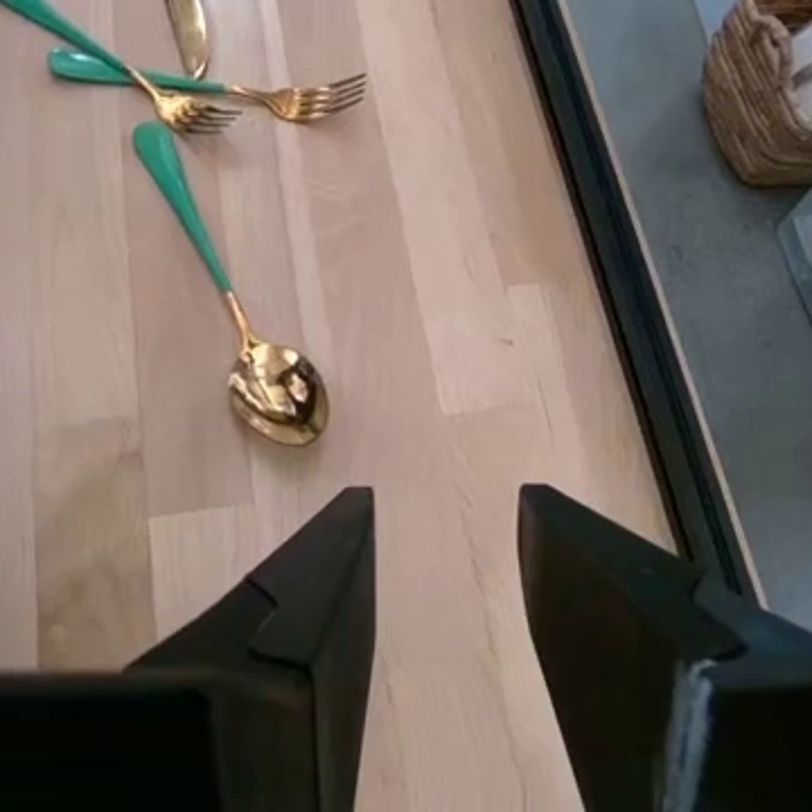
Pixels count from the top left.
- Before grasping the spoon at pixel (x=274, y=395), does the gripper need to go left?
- yes
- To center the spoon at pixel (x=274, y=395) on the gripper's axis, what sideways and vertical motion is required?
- left: 5.5 cm, down: 5.8 cm
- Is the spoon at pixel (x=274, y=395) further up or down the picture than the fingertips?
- up
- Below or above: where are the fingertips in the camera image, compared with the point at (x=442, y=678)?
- above
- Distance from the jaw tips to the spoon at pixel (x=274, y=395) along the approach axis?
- about 21.5 cm
